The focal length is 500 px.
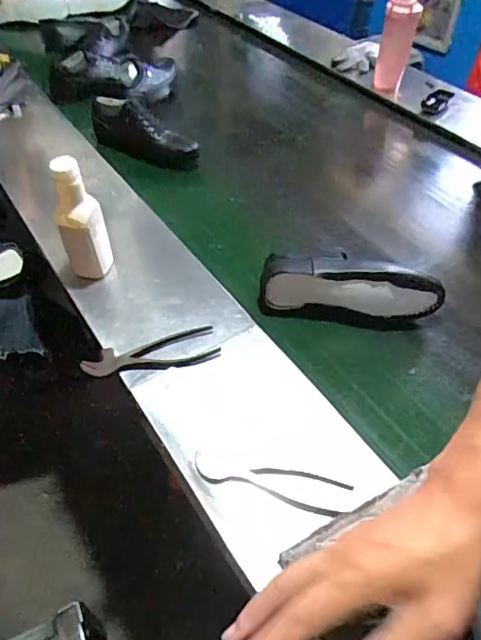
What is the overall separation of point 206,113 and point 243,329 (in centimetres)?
85.3

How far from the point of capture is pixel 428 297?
80.4 centimetres

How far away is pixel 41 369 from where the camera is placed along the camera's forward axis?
3.672ft

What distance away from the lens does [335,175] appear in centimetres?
119.4

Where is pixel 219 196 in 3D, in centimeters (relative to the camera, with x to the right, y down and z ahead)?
(-4.7, -27.8, 112.7)

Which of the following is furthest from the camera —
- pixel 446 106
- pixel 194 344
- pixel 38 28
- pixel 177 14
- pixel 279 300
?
pixel 177 14

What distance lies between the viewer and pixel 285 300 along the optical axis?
0.83m

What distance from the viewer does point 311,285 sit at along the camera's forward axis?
80.5 centimetres

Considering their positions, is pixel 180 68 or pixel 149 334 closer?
pixel 149 334

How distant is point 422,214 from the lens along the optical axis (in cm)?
112.5

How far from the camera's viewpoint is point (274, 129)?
1.36 metres

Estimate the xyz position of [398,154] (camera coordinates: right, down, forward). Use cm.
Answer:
(39.4, -41.2, 125.2)

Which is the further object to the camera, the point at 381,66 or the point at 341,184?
the point at 381,66

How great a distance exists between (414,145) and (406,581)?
116.6 cm

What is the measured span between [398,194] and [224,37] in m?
1.01

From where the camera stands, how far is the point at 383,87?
4.677 feet

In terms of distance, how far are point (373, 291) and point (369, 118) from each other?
74.7 cm

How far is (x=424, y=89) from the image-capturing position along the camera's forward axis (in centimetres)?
139.5

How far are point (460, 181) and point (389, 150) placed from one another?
0.20m

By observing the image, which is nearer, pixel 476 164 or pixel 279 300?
pixel 279 300

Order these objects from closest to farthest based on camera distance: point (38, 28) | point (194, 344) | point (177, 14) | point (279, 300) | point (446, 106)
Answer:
point (194, 344)
point (279, 300)
point (446, 106)
point (38, 28)
point (177, 14)

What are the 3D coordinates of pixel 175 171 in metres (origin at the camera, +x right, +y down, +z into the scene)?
(-0.156, -0.357, 1.206)

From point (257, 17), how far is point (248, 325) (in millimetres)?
1876
